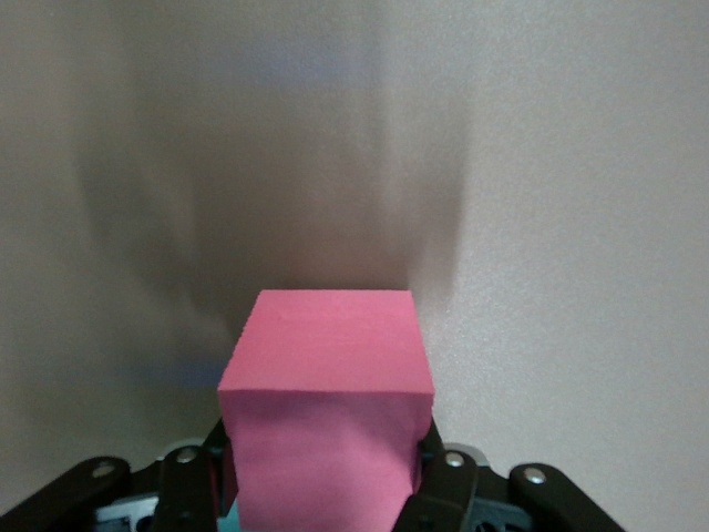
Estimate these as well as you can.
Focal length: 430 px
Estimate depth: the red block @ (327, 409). Depth: 11.5cm.
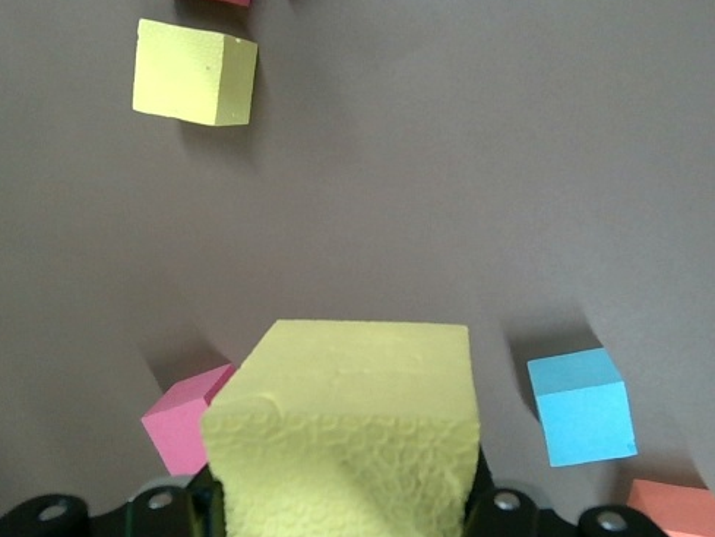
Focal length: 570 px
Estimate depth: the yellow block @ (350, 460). Depth: 12.1cm.
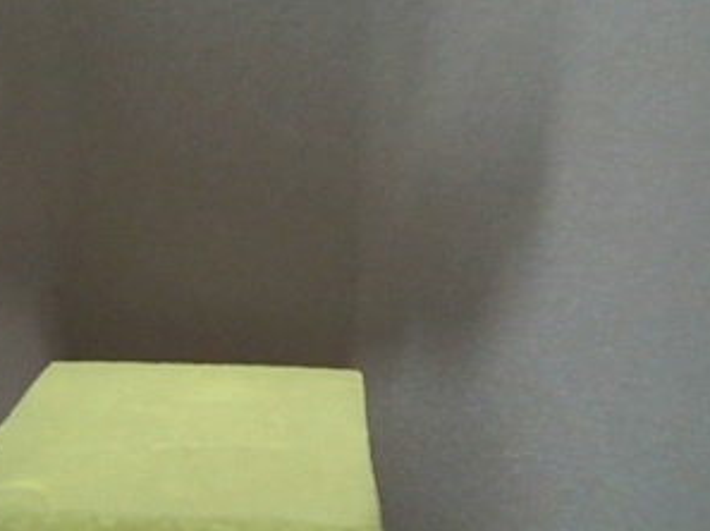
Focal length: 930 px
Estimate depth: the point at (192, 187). Depth: 19.1cm.
